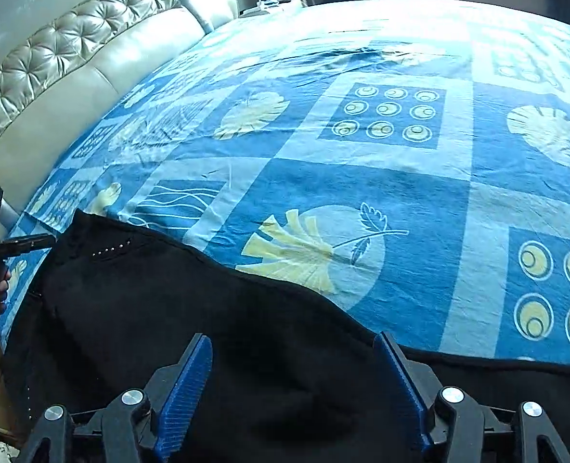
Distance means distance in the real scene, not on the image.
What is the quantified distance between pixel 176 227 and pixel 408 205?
25.4 cm

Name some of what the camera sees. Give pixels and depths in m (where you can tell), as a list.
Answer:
- bed (434,181): 0.253 m
- pants (241,335)

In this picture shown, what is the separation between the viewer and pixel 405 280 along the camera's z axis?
0.671 ft

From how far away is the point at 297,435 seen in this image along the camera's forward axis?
0.15 metres

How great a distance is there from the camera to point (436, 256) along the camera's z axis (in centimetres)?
20.7

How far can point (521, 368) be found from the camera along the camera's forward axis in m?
0.13

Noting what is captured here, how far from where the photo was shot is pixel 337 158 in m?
0.32

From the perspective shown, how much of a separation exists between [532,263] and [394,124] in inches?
8.95

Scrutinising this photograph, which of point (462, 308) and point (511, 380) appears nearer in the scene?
point (511, 380)

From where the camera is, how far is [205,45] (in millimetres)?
1106

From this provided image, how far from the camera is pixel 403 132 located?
313mm

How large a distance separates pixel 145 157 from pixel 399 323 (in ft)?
1.74

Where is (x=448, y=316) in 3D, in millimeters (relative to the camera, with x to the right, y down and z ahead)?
(114, 57, 176)

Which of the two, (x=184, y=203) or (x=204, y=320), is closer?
(x=204, y=320)

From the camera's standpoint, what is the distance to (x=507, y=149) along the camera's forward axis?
0.25 meters

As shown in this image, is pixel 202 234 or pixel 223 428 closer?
pixel 223 428

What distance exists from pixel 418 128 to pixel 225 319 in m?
0.29

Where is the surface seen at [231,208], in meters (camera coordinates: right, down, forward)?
(-0.059, -0.026, 0.320)
